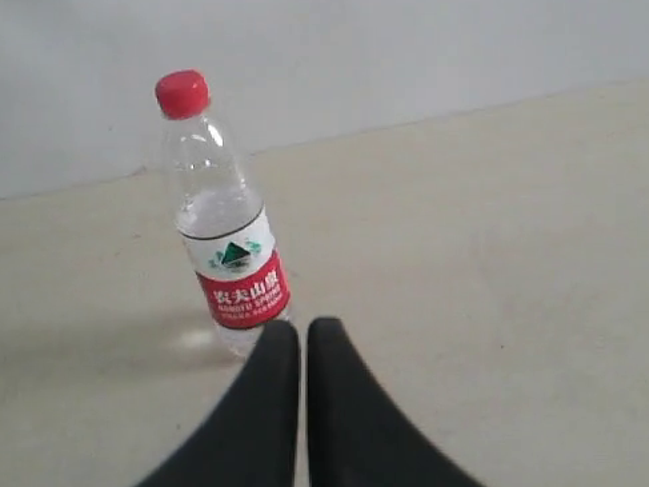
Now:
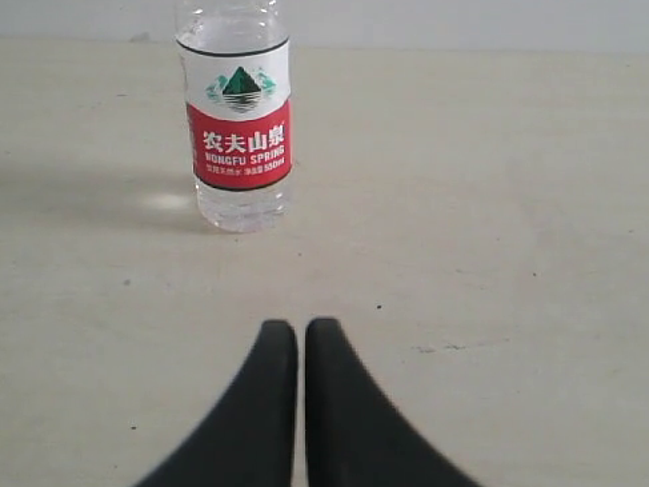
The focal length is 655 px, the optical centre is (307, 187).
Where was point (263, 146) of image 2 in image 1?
[262, 290]
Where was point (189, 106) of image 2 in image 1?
[198, 274]
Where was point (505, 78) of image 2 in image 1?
[457, 143]
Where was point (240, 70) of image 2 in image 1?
[231, 244]
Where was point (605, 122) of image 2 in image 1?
[546, 173]
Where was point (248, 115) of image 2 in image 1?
[245, 273]
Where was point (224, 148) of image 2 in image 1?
[232, 300]
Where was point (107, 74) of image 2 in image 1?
[118, 217]
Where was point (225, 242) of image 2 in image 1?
hidden
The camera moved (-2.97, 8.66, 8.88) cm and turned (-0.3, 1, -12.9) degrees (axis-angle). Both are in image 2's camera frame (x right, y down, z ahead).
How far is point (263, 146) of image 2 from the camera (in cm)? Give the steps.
Match in image 1: (262, 290)
Lens distortion: small
Corrected for the turn = (262, 290) rotated by (0.3, -1, 12.9) degrees = (229, 273)
Shift in y = 273 - 146 = 127 px
Pixels from centre = 273 - 187 = 86 px
Depth = (focal length · move down - pixels from centre · move ahead) / shift = (655 · 8.66 - 86 · 8.88) / 127 = (5672.3 - 763.68) / 127 = 4908.62 / 127 = 38.7 cm
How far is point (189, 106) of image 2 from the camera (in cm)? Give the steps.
Match in image 1: (198, 274)
Lens distortion: small
Corrected for the turn = (198, 274) rotated by (0.3, -1, 12.9) degrees = (170, 243)
Shift in y = 243 - 106 = 137 px
Pixels from centre = 243 - 187 = 56 px
Depth = (focal length · move down - pixels from centre · move ahead) / shift = (655 · 8.66 - 56 · 8.88) / 137 = (5672.3 - 497.28) / 137 = 5175.02 / 137 = 37.8 cm
